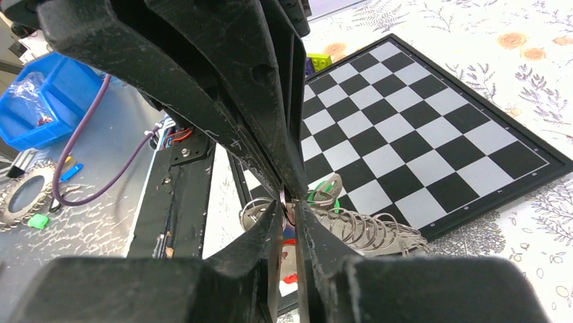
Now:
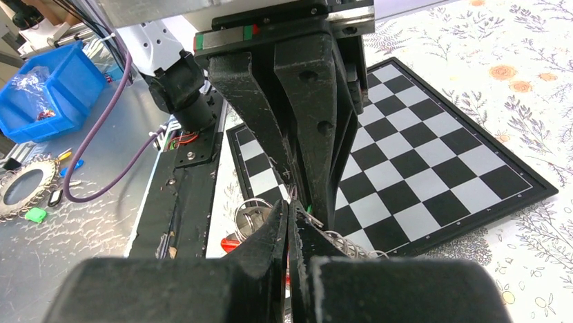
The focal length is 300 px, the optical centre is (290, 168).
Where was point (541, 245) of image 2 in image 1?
[561, 227]
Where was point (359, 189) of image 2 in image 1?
[357, 177]
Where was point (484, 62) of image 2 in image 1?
[492, 31]
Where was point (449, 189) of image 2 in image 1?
[455, 171]
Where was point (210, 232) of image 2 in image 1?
[207, 230]
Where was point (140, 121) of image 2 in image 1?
[137, 121]
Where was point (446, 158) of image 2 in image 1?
[451, 138]
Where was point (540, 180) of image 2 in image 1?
[558, 155]
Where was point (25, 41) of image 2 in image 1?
[26, 49]
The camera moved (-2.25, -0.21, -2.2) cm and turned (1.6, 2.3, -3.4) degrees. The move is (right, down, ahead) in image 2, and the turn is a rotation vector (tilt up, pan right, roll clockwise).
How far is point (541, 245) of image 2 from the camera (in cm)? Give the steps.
In image 1: (561, 227)
Lens distortion: small
With the camera's turn undone = (561, 227) rotated by (-1.6, -2.3, 3.4) degrees = (537, 249)
Parallax in x = 537 - 541 = -4 px, too small to triangulate
Depth ≈ 29.5 cm
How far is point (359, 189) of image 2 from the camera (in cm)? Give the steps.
In image 1: (357, 177)
Lens distortion: small
With the camera's turn undone = (357, 177) rotated by (-1.6, -2.3, 3.4) degrees = (344, 189)
Parallax in x = 344 - 359 = -15 px
Pixels from centre = 344 - 290 = 54 px
Depth = (focal length * move right - pixels from centre * move ahead) / parallax = (300 * (-2.25) - 54 * (-2.2)) / (-15) = (-675 - (-118.8)) / (-15) = -556.2 / (-15) = 37.1 cm
